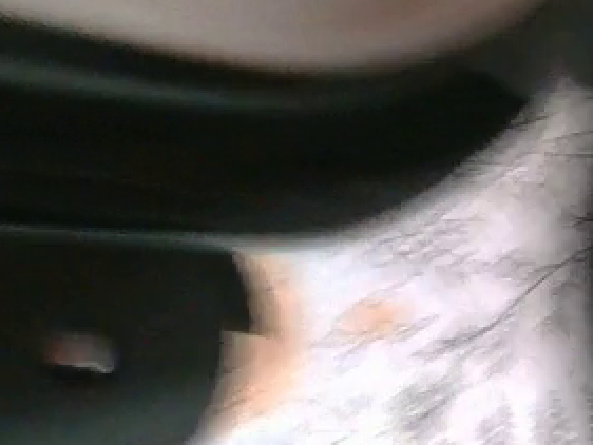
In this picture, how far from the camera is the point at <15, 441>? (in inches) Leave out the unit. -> 7
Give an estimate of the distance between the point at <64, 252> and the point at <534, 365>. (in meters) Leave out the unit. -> 0.13
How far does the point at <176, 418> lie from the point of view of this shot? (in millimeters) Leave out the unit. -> 199
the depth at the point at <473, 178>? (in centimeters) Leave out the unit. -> 23
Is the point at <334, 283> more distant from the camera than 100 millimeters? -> yes
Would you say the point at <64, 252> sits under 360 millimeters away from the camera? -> yes
